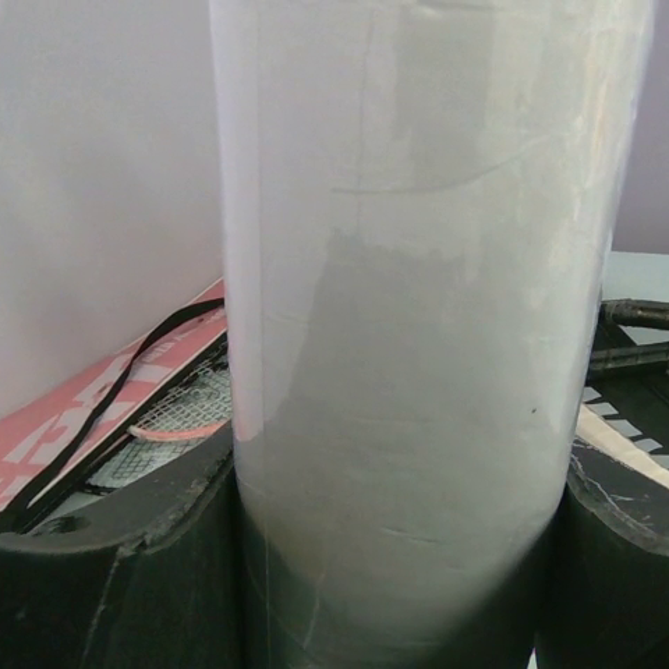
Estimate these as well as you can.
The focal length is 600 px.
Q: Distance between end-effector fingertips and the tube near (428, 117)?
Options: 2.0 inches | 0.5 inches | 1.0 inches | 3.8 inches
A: 3.8 inches
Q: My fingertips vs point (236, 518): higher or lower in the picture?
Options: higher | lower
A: higher
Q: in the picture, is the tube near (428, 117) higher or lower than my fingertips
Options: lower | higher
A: higher
